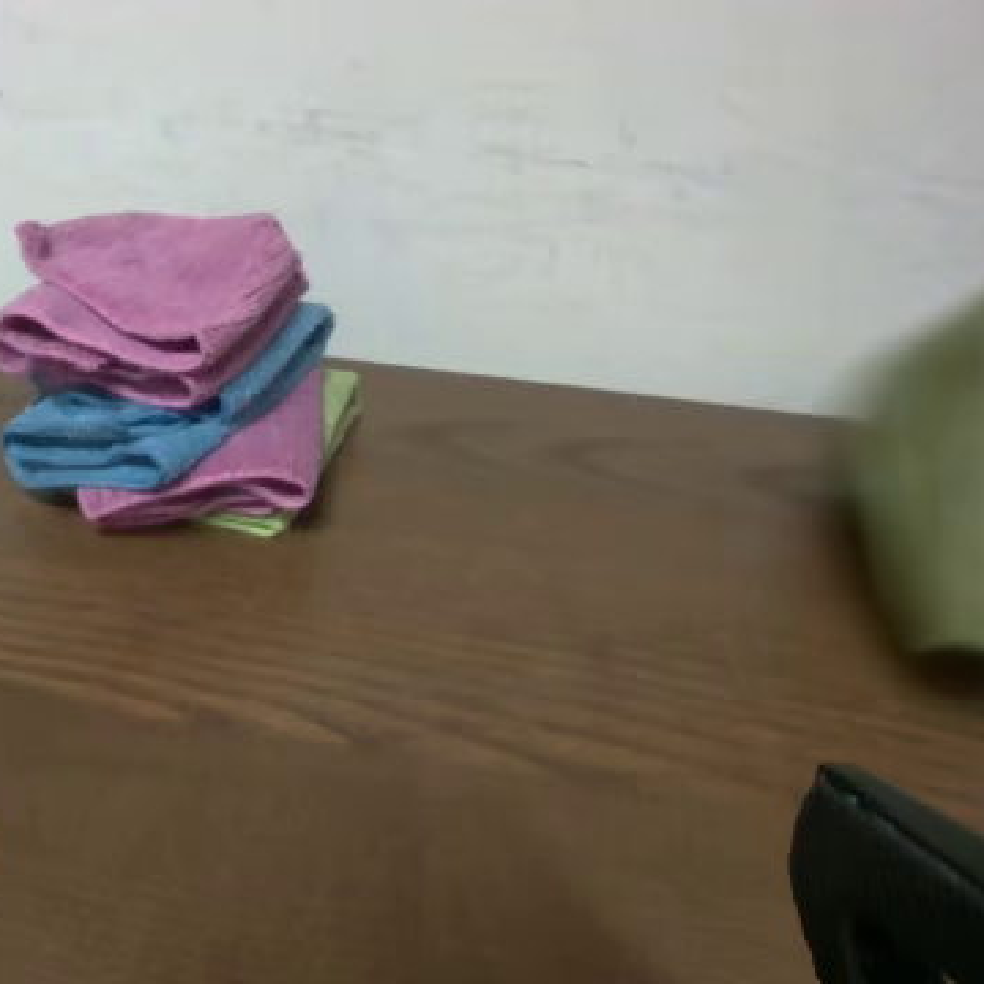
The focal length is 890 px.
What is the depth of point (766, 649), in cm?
38.7
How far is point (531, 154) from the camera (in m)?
0.580
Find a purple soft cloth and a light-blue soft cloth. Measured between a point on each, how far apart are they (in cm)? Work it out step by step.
Purple soft cloth: pixel (255, 476), depth: about 40.8 cm
Light-blue soft cloth: pixel (91, 438), depth: about 40.5 cm
Offset in the image plane: about 7.7 cm
Depth offset = 40.8 - 40.5 = 0.3 cm
Straight-line distance = sqrt(offset in the image plane^2 + depth offset^2) = sqrt(7.7^2 + 0.3^2) = 7.7 cm
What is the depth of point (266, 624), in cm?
38.0
